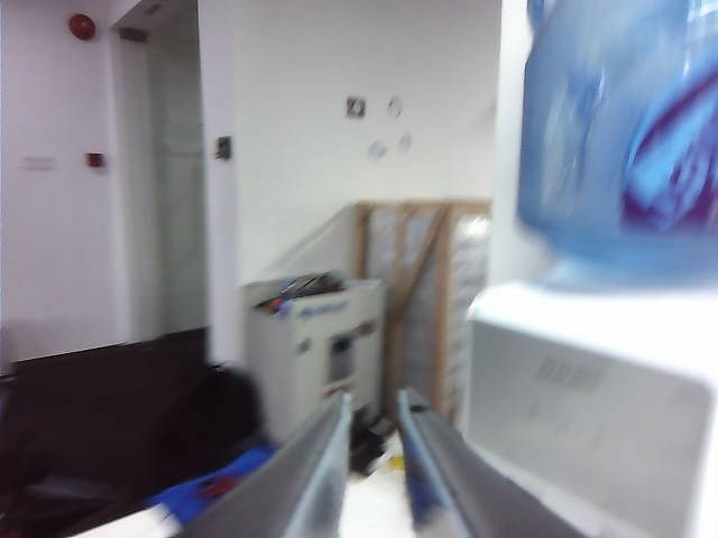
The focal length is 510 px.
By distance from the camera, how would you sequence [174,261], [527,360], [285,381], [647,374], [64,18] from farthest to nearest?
[174,261]
[64,18]
[285,381]
[527,360]
[647,374]

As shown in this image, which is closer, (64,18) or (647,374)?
(647,374)

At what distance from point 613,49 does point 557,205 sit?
0.499 ft

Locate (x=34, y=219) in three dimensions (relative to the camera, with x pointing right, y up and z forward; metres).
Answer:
(-1.976, 0.293, 3.059)

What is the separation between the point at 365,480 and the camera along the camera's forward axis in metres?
0.883

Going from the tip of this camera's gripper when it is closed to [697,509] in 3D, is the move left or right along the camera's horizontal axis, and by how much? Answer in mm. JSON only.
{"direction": "right", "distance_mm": 263}

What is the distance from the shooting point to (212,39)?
2.201 m

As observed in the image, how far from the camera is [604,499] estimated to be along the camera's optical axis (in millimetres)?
445

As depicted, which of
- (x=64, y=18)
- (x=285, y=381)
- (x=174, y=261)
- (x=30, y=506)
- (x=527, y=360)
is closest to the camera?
(x=527, y=360)

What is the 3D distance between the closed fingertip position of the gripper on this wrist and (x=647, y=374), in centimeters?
37.9

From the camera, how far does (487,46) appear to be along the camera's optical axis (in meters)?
2.983

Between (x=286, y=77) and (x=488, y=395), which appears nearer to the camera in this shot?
(x=488, y=395)

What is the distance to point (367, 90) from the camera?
2547mm

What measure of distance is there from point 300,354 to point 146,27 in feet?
7.531

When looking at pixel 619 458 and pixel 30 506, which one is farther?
pixel 30 506

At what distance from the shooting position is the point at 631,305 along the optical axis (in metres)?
0.436

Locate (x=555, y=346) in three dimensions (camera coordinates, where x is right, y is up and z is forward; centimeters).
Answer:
(16.8, -7.0, 45.2)

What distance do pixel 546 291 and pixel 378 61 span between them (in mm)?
2333

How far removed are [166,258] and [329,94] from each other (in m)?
1.766

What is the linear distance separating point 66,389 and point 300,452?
316.9 centimetres

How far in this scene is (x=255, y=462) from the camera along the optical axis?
88.7 centimetres

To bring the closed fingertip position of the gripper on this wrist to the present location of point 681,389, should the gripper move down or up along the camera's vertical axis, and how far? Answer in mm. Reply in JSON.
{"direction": "down", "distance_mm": 53}

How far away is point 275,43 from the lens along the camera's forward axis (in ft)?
7.344

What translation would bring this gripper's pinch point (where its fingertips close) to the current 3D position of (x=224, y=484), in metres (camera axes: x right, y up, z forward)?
(-0.216, -0.310, 0.724)

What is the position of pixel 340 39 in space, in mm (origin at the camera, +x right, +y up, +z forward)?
(-117, 1081, 2423)

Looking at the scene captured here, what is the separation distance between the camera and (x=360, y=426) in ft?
3.204

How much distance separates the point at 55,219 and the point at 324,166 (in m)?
1.821
